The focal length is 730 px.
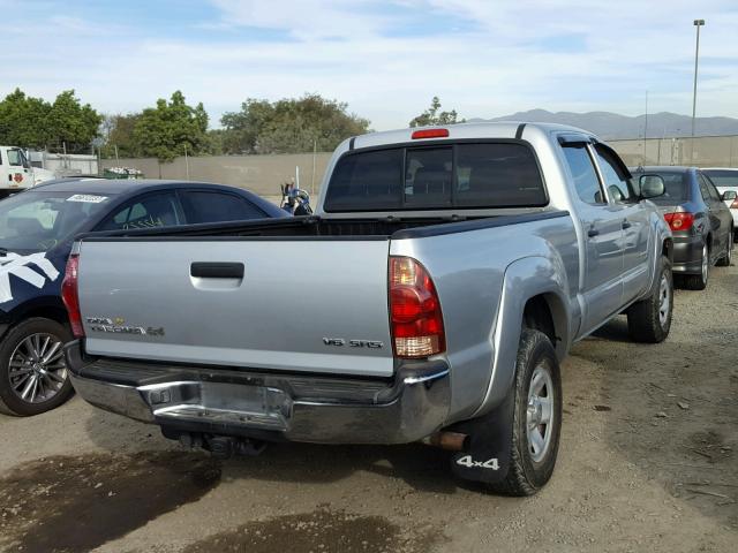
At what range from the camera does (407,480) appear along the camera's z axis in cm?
404

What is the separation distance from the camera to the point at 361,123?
69.2 m

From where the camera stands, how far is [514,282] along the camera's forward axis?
3.45 m

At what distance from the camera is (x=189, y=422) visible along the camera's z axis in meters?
3.31

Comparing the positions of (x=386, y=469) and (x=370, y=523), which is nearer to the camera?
(x=370, y=523)

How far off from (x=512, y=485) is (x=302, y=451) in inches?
58.2

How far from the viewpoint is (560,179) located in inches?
181

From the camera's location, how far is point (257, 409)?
3.18m

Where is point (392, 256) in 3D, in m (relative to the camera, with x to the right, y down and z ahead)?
(0.09, -0.08, 2.84)

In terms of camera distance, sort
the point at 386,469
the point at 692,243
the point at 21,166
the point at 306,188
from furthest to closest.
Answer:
the point at 306,188 > the point at 21,166 > the point at 692,243 > the point at 386,469

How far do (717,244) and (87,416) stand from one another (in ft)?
29.0

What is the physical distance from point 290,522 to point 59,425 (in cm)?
242

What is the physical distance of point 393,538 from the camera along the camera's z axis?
342cm

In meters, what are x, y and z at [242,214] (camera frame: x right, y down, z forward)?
(-1.23, -0.60, 7.06)

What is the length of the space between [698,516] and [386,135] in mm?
3172

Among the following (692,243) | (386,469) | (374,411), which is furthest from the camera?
(692,243)

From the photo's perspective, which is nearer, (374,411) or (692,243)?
(374,411)

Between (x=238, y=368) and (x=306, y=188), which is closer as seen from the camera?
(x=238, y=368)

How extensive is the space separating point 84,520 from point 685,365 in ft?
15.6

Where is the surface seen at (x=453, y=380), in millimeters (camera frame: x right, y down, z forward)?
(348, 428, 2979)

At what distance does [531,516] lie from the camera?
357cm

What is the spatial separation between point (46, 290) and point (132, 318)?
2239 mm

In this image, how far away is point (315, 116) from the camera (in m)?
67.8
